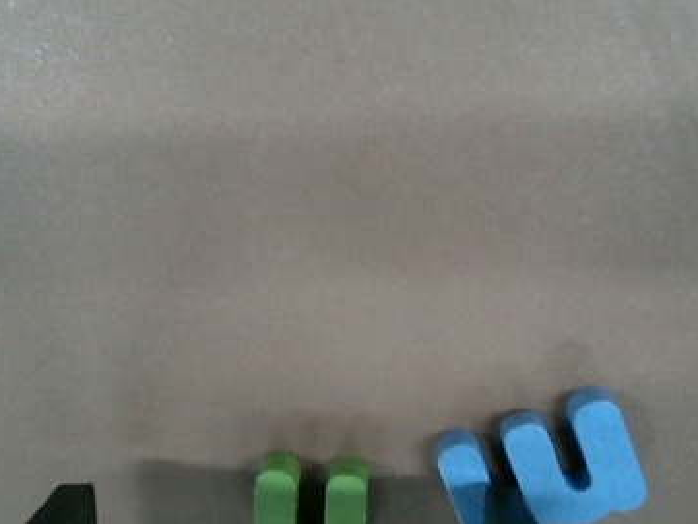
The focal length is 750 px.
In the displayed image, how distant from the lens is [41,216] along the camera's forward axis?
0.151 meters

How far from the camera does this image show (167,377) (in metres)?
0.157

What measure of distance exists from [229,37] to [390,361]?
0.232ft

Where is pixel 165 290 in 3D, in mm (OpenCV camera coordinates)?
(-37, 6, 153)

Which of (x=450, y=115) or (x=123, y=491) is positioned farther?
(x=123, y=491)

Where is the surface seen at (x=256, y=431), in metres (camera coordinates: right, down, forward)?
(-0.019, 0.036, 0.158)

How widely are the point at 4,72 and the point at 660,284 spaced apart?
0.134 m

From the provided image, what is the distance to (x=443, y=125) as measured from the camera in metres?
0.142

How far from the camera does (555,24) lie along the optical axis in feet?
0.447

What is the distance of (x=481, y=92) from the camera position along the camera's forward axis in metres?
0.140

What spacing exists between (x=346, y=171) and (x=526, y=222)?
0.036 meters

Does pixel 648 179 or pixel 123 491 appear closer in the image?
pixel 648 179

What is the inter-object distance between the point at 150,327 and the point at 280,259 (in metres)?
0.031

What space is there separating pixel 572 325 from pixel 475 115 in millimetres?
45

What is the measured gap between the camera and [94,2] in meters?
0.141

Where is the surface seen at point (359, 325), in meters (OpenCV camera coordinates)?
(0.002, 0.013, 0.151)

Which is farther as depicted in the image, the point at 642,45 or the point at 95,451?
the point at 95,451

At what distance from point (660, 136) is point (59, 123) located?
11.5 cm

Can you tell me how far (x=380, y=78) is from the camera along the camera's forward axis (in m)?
0.140

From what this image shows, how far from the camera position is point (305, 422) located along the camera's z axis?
0.157 metres

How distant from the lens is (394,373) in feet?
0.502
